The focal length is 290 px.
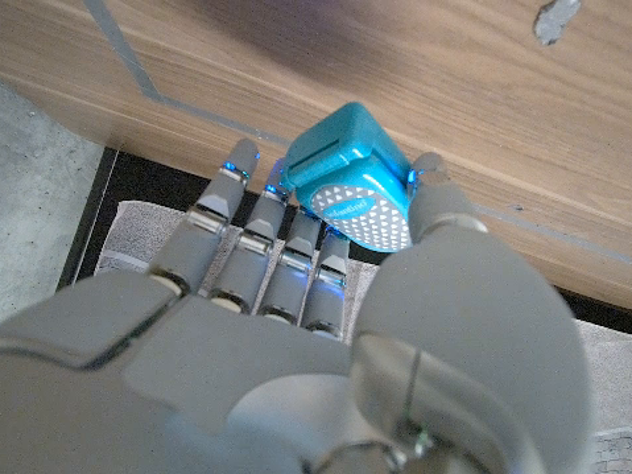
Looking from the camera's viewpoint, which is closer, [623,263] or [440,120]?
[440,120]

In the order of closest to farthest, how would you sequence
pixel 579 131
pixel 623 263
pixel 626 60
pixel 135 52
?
pixel 626 60 → pixel 579 131 → pixel 135 52 → pixel 623 263

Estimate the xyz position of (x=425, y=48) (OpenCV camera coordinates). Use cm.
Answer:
(6.5, -10.3, 17.3)

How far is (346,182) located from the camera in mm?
117

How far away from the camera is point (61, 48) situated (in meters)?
0.289

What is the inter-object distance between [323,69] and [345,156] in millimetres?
129

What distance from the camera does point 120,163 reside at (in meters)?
0.567

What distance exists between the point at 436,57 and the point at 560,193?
198 mm

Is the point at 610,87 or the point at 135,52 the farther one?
the point at 135,52

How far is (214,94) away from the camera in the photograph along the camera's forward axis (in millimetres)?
286

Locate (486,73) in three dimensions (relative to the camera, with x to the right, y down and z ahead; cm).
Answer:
(10.3, -9.1, 17.5)

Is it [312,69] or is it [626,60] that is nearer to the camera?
[626,60]

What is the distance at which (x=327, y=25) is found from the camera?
17.8 centimetres

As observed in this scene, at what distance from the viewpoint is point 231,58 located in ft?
0.757

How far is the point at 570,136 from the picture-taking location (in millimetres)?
202

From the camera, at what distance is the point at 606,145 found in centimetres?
20.0

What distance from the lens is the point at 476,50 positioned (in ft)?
0.539

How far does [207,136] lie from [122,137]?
20.1 cm

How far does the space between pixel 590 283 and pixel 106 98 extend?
807mm

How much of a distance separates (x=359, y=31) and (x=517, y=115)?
0.122 metres

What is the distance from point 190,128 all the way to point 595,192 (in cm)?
43.4

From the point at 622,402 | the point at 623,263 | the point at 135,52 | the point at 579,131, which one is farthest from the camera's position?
the point at 622,402

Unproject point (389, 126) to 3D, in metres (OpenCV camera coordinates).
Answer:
(0.064, -0.088, 0.251)
